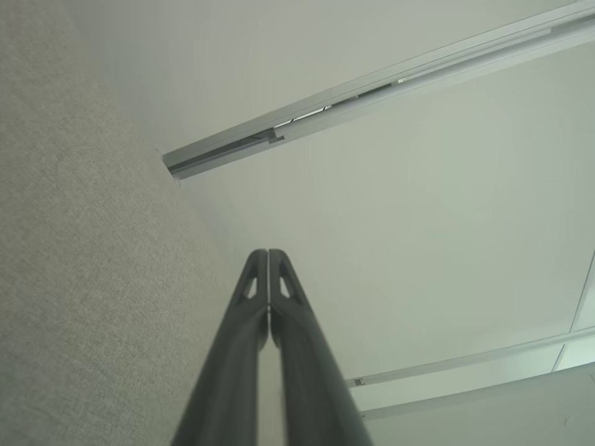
Q: Need depth of pixel 269,122 from the camera. Report lengths in metres.
A: 0.627
Q: What's the camera depth reading for pixel 163,425 in metres?
A: 0.208
Q: Is it the case that pixel 536,146 is closer to the camera than pixel 546,22? Return a boolean.
A: false
Q: Find the distance between pixel 69,370 and pixel 269,122. Report lengths in metres.
A: 0.561
Q: Pixel 69,370 and pixel 510,417: which is further from the camera?
A: pixel 510,417
Q: Distance of pixel 201,145 relative to pixel 510,417 in metres?
A: 1.320
Q: depth of pixel 201,145
Report lengths in metres.
A: 0.627
